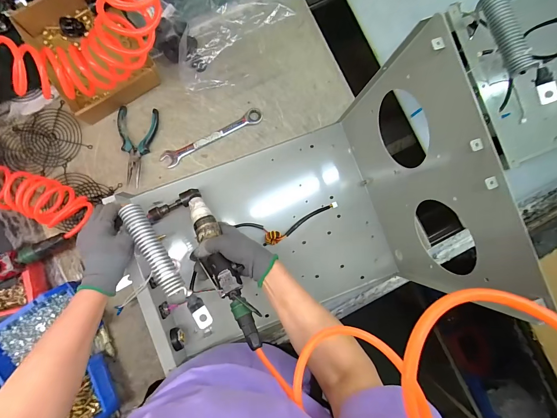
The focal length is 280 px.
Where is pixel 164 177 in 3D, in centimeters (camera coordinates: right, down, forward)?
(-23.0, -6.4, 55.6)

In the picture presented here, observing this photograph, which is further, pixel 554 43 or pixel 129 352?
pixel 554 43

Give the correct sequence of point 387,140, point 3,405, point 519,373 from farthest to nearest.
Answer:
point 519,373
point 387,140
point 3,405

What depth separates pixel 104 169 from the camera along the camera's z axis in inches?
21.38

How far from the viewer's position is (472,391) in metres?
0.955

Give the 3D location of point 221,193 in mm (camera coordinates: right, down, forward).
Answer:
(-116, -31, 558)

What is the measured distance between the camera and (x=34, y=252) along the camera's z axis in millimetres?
440

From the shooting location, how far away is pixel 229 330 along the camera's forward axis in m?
0.527

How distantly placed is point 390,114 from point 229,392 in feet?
1.375

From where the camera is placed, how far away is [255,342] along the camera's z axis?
398mm

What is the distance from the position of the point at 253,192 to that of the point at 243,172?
45mm

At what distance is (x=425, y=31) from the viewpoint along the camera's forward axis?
0.313 metres

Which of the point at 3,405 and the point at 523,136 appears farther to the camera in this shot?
the point at 523,136

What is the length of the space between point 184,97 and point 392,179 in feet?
1.417

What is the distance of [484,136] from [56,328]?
530 mm

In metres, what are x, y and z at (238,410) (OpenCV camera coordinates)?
(-0.038, 0.188, 0.257)

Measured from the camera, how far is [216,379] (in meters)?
0.355

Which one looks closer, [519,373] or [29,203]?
[29,203]

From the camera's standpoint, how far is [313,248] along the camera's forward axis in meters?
0.562

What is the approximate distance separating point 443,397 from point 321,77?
123.0cm

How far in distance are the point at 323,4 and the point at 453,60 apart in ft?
1.729

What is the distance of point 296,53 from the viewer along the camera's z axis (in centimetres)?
60.1

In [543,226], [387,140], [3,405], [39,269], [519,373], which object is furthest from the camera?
[519,373]
